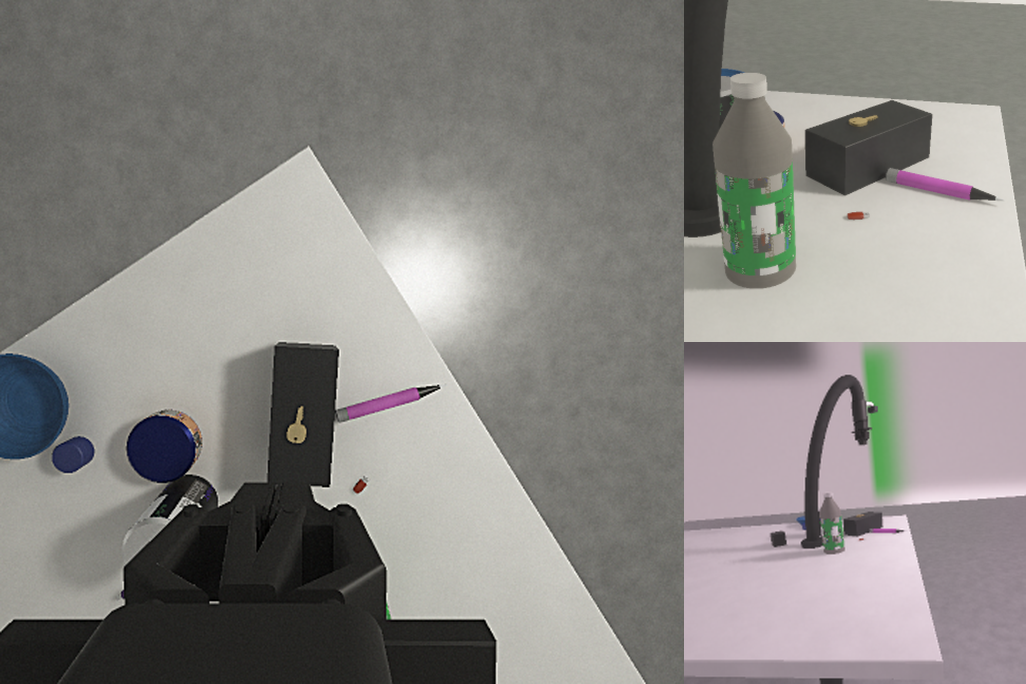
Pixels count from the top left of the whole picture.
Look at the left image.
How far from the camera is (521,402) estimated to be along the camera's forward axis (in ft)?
3.840

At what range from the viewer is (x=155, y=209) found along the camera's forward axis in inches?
40.61

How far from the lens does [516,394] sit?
1.167 m

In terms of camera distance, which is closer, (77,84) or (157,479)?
(157,479)

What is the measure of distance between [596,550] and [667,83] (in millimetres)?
1419

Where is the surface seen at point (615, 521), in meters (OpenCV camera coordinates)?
(0.849, 0.563, 1.225)

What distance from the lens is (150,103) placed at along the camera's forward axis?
101.0 centimetres

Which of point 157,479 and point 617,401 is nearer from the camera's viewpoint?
point 157,479

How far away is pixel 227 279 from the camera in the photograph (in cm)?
45.3

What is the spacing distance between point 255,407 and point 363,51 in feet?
3.617

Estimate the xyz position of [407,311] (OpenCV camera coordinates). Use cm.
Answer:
(8.2, -3.9, 47.7)

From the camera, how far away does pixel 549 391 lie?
3.859 feet

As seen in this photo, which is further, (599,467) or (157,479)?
(599,467)

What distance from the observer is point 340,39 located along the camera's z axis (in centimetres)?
104.7

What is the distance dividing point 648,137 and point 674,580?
4.508 feet

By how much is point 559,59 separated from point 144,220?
1288mm

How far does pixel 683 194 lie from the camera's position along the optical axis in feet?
3.833
